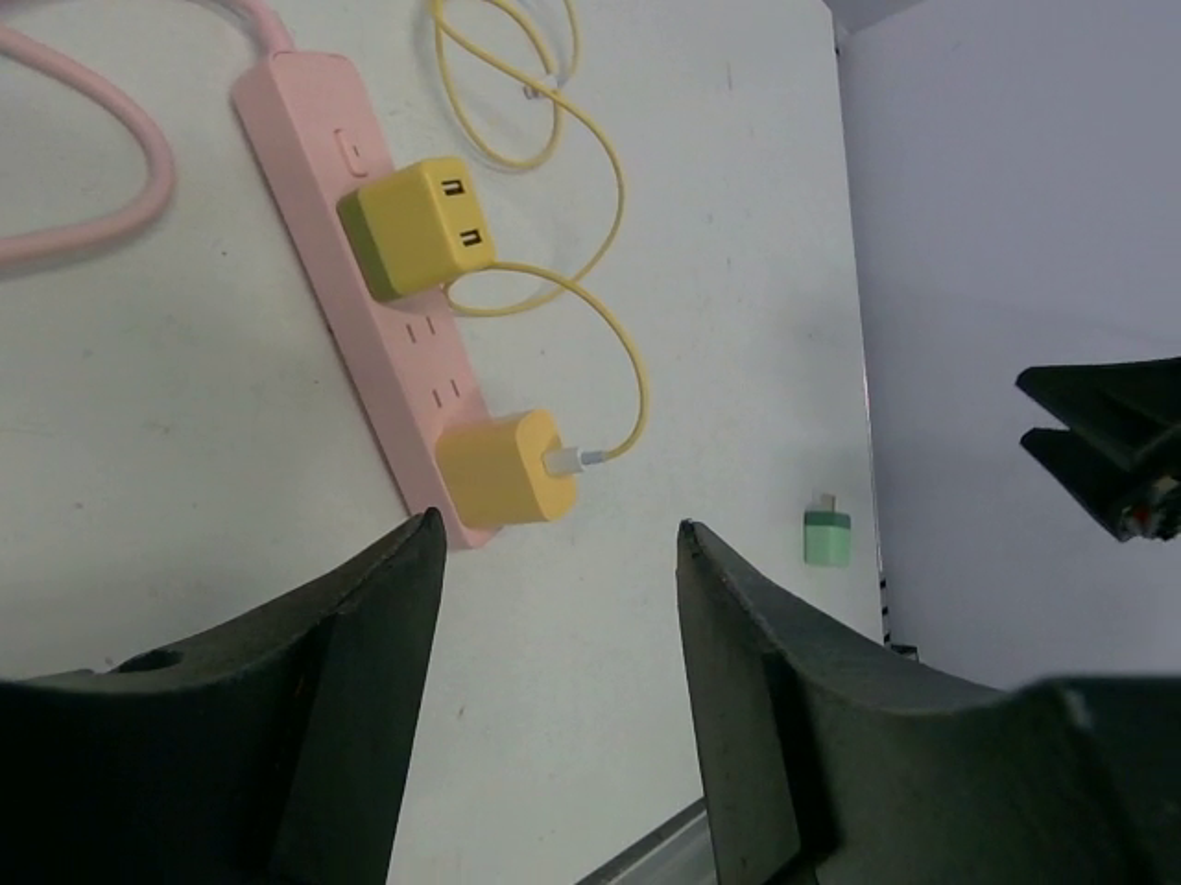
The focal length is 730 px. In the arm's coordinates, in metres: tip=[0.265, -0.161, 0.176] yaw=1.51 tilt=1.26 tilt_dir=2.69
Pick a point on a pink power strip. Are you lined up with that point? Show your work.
Pink power strip: pixel (309, 120)
Going straight down, the gripper lands at: (217, 549)
Offset right in the picture ≈ 0.000 m
Offset up in the picture ≈ 0.154 m
Picture right, in the arm's axes = (cos(yaw), sin(yaw)) = (cos(1.51), sin(1.51)) = (0.061, 0.998)
Picture up, in the arm's axes = (-sin(yaw), cos(yaw)) = (-0.998, 0.061)
Move = offset right × picture right + offset up × picture up = 0.000 × (0.061, 0.998) + 0.154 × (-0.998, 0.061) = (-0.154, 0.009) m
New position = tip + move = (0.265, -0.161) + (-0.154, 0.009) = (0.111, -0.152) m
Length of the move = √((-0.154)² + 0.009²) = 0.154 m
Lined up (within 0.02 m)? 0.154 ≥ 0.02, so no
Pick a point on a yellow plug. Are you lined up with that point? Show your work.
Yellow plug: pixel (416, 225)
Going straight down, the gripper lands at: (217, 549)
Offset right in the picture ≈ 0.027 m
Offset up in the picture ≈ 0.113 m
Picture right, in the arm's axes = (cos(yaw), sin(yaw)) = (cos(1.51), sin(1.51)) = (0.061, 0.998)
Picture up, in the arm's axes = (-sin(yaw), cos(yaw)) = (-0.998, 0.061)
Move = offset right × picture right + offset up × picture up = 0.027 × (0.061, 0.998) + 0.113 × (-0.998, 0.061) = (-0.111, 0.034) m
New position = tip + move = (0.265, -0.161) + (-0.111, 0.034) = (0.154, -0.127) m
Length of the move = √((-0.111)² + 0.034²) = 0.116 m
Lined up (within 0.02 m)? 0.116 ≥ 0.02, so no
